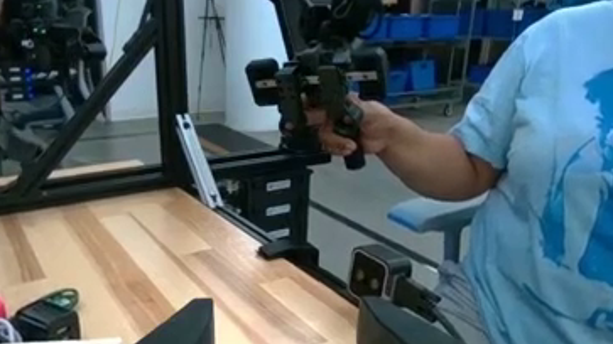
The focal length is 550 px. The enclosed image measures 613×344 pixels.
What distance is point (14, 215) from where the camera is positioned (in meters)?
0.649

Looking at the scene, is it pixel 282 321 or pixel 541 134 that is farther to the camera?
pixel 541 134

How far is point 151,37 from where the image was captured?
742 millimetres

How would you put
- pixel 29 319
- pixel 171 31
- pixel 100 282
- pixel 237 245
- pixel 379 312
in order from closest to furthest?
1. pixel 379 312
2. pixel 29 319
3. pixel 100 282
4. pixel 237 245
5. pixel 171 31

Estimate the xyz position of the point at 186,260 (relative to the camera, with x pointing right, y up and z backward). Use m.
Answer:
(-0.125, -0.092, -0.552)

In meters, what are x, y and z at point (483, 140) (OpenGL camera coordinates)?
(0.196, 0.033, -0.645)

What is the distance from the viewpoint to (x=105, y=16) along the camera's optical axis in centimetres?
379.1

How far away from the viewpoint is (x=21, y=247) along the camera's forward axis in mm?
560

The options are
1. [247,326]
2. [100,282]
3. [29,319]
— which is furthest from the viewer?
[100,282]

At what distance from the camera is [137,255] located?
1.817ft

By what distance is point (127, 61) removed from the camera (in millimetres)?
734

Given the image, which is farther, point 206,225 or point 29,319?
point 206,225

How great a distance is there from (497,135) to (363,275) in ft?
0.865

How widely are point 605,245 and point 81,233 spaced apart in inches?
21.25

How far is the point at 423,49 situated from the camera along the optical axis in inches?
168.04

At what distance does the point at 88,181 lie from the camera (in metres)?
0.748

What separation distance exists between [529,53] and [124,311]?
0.487 metres

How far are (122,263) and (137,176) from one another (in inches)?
10.77

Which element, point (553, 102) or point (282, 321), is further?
point (553, 102)

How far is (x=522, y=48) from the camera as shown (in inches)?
24.62

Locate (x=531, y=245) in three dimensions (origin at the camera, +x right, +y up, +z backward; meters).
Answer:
(0.229, -0.077, -0.587)

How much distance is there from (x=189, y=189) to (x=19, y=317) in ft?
1.351
